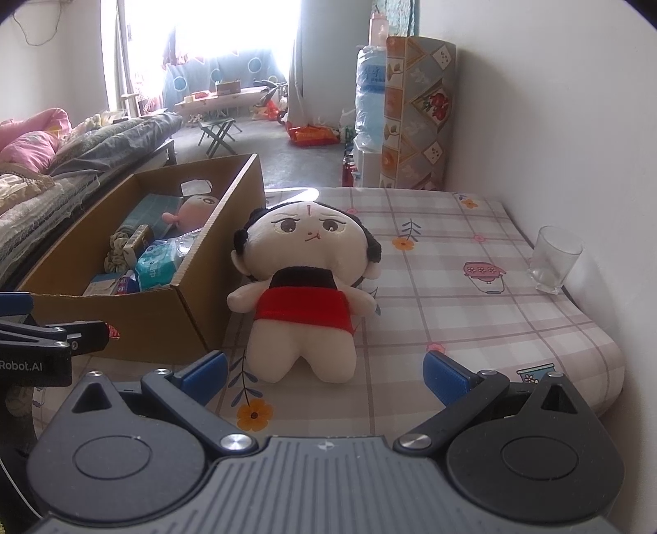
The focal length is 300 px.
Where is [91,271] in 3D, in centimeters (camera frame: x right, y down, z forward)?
(-39.0, -1.6, 40.2)

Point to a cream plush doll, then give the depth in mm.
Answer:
[305,295], 281 mm

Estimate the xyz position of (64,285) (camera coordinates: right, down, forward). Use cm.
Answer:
(-39.5, 0.6, 33.8)

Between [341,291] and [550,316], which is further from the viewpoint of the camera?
[550,316]

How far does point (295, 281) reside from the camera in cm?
28.7

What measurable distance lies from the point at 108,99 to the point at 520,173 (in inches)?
133.41

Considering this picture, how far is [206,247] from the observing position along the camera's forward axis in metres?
0.298

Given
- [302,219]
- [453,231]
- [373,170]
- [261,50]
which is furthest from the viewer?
[261,50]

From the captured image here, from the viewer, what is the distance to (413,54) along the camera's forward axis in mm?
611

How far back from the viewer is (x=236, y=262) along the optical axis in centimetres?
32.7

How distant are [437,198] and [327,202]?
223 mm

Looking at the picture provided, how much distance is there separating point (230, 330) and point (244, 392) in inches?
3.35

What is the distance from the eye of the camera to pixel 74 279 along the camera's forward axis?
36.2 cm

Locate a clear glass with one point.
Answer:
(554,258)

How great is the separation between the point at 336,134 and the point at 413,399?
2.418 meters

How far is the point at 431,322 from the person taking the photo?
1.128 ft

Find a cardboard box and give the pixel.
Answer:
(197, 312)

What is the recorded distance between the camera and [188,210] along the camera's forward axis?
0.459 metres

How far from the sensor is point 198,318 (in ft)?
0.896

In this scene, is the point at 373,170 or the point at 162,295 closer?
the point at 162,295
